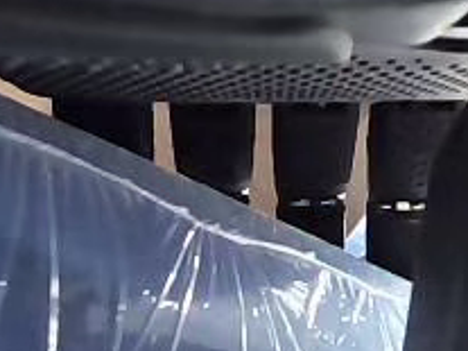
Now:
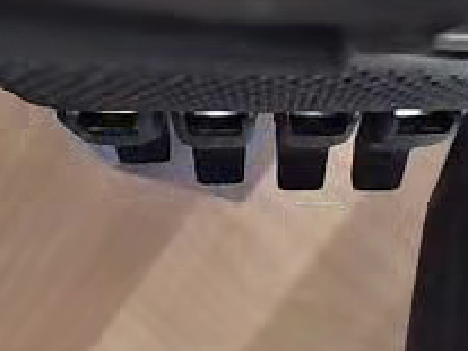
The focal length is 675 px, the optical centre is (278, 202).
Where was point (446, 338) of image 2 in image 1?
on the gripper
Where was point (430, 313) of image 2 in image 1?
on the gripper
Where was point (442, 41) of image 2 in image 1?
on the gripper
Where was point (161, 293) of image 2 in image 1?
out of view
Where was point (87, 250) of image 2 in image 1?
out of view
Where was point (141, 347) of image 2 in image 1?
out of view
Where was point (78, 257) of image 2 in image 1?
out of view
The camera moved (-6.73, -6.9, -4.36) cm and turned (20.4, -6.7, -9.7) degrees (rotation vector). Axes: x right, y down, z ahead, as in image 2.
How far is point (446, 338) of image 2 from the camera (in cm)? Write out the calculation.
Same point in image 1: it moves with the camera, so can't triangulate
Depth by eye ≈ 6.9 cm
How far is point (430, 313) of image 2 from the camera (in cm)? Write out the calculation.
Same point in image 1: it moves with the camera, so can't triangulate
Depth by eye ≈ 7.3 cm
